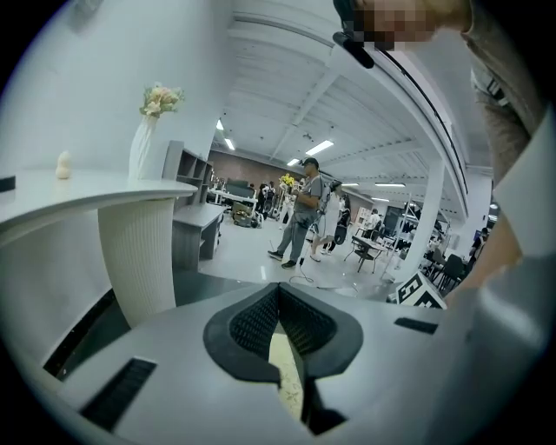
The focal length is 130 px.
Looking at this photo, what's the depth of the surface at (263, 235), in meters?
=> Approximately 3.394m.
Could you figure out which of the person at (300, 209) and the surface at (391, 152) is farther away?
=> I think the surface at (391, 152).
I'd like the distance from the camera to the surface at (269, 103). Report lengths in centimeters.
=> Approximately 217.6cm.
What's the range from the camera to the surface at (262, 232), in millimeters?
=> Around 3550mm.
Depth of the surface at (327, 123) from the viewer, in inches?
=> It's roughly 95.2in from the lens.
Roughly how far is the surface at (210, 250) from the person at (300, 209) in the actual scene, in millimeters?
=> About 1401mm, straight-line.
